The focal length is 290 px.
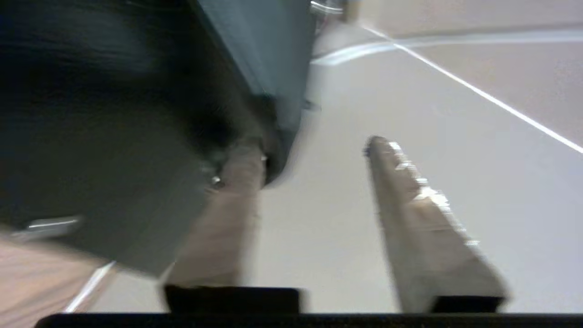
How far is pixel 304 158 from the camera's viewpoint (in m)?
0.48

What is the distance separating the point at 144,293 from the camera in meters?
0.48

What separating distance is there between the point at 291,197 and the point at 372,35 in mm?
271

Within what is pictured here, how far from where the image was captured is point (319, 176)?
1.530 ft

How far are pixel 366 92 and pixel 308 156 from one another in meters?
0.14

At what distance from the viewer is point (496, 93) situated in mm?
357

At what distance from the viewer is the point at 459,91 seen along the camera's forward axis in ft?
1.29

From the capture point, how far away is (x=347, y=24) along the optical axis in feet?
1.36

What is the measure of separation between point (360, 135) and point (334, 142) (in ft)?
0.14

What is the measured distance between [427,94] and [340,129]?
0.14m

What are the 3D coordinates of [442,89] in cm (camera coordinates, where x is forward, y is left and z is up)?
(40.5, -20.7, 10.6)

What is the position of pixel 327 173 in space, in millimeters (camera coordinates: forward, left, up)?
(464, -54, -14)

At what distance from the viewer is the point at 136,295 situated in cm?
47.9

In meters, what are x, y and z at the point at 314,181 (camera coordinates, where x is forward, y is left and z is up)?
(0.470, -0.034, -0.026)

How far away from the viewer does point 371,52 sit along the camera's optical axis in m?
0.44

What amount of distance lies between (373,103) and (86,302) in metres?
0.56

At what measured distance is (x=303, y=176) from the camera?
47.2 cm
